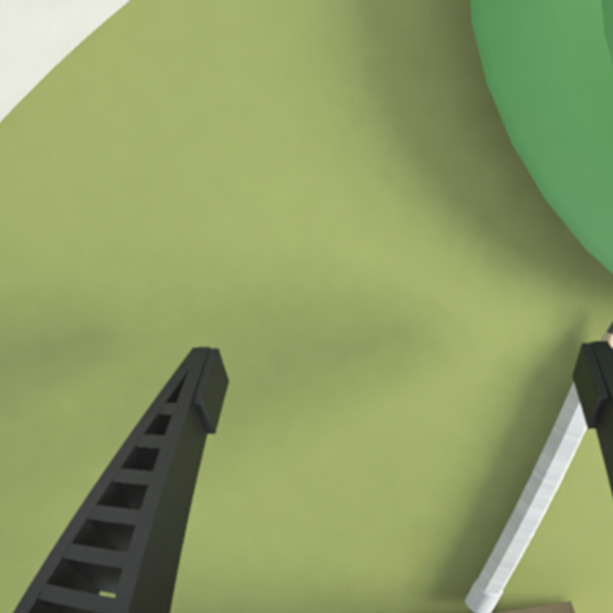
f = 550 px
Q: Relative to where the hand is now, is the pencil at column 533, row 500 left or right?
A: The answer is right.
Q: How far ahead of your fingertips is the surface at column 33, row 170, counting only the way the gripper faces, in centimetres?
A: The surface at column 33, row 170 is 5.1 cm ahead.
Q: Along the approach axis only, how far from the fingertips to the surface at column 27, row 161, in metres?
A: Still 0.053 m.
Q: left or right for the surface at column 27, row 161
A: left
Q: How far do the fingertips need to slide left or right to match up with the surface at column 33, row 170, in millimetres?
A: About 118 mm left, I think.
